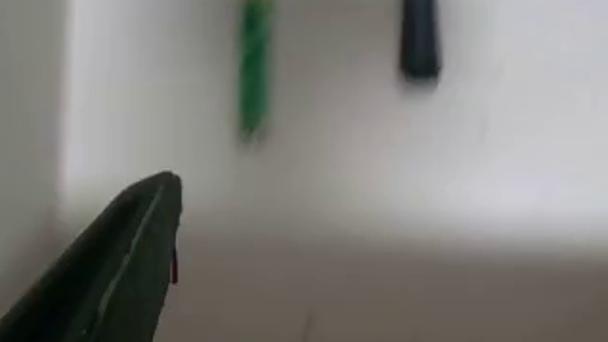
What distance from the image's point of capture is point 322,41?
0.36m

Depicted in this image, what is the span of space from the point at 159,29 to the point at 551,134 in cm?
22.7

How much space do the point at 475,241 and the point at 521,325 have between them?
55mm

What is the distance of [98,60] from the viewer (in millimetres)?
357

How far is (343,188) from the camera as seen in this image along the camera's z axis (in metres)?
0.36

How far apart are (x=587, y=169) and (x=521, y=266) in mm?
68

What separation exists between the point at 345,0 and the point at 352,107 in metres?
0.06

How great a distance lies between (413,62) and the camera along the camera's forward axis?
1.140 feet

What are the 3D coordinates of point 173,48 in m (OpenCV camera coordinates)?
(-0.071, -0.067, 0.360)

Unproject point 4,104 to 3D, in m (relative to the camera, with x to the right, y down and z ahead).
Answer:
(-0.132, -0.029, 0.296)

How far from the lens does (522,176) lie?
348 millimetres

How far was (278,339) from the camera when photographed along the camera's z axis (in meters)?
0.35

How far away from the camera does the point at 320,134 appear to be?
36.0cm

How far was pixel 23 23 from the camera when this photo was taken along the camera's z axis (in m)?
0.31

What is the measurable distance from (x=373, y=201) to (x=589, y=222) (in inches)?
4.93

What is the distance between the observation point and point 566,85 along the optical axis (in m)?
0.35

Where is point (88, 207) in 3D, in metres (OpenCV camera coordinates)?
(-0.115, 0.021, 0.354)

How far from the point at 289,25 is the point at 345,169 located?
0.283 ft
